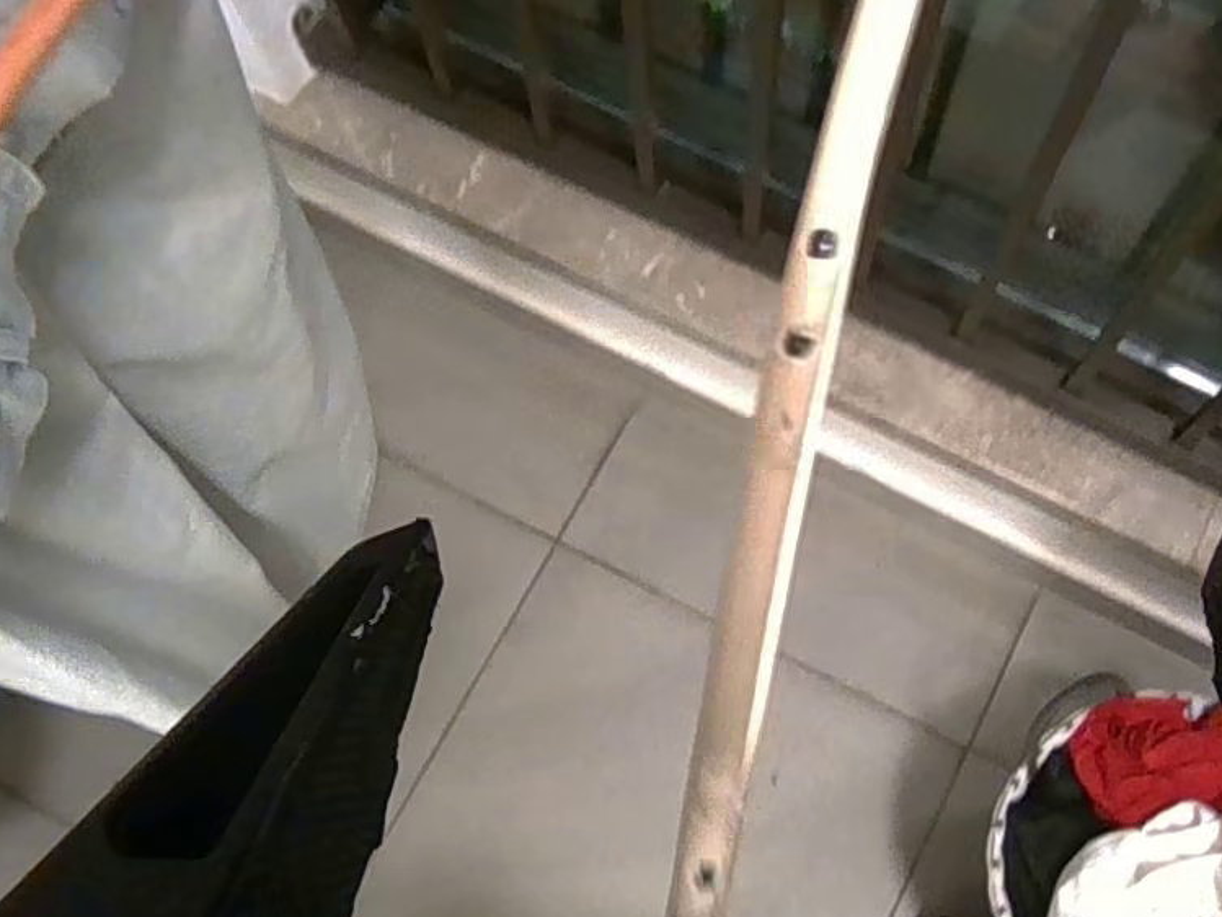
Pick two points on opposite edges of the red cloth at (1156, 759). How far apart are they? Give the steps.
True size: about 11.2 cm
Endpoints: (1145, 692), (1165, 808)
Size in the image = sqrt((1165 - 1145)^2 + (808 - 692)^2) = 118 px
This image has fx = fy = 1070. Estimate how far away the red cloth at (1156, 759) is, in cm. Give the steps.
Distance from the camera = focal length * true size / size in the image = 1070 * 11.2 / 118 = 101.6 cm
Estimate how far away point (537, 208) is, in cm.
122.0
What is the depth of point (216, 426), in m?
0.706
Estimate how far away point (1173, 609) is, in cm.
129.9
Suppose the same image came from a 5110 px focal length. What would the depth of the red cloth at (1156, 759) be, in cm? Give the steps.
Distance from the camera = focal length * true size / size in the image = 5110 * 11.2 / 118 = 485.0 cm
